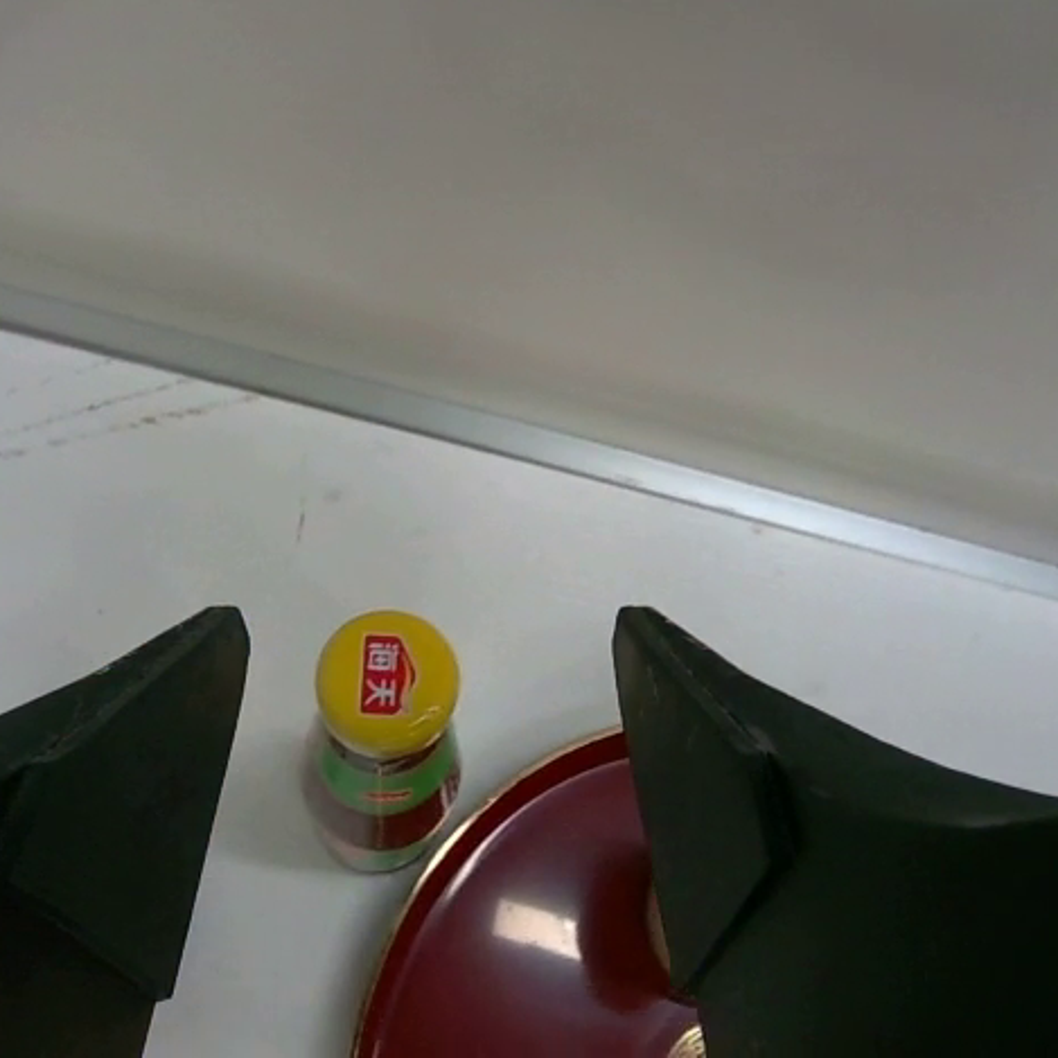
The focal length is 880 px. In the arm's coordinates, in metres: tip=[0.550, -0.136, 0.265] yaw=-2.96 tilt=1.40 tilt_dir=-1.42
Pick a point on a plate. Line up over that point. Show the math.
Plate: at (519, 955)
Spot straight below the gripper: (400, 722)
Gap right in the image ≈ 0.062 m
Gap up in the image ≈ -0.037 m
Image right, in the arm's axes = (cos(yaw), sin(yaw)) = (cos(-2.96), sin(-2.96)) = (-0.984, -0.181)
Image up, in the arm's axes = (-sin(yaw), cos(yaw)) = (0.181, -0.984)
Move = gap right × image right + gap up × image up = 0.062 × (-0.984, -0.181) + (-0.037) × (0.181, -0.984) = (-0.068, 0.025) m
Goal = tip + move = (0.550, -0.136) + (-0.068, 0.025) = (0.482, -0.111) m
Length of the move = √((-0.068)² + 0.025²) = 0.072 m
Lined up before moving (within 0.02 m)? 0.072 ≥ 0.02, so no
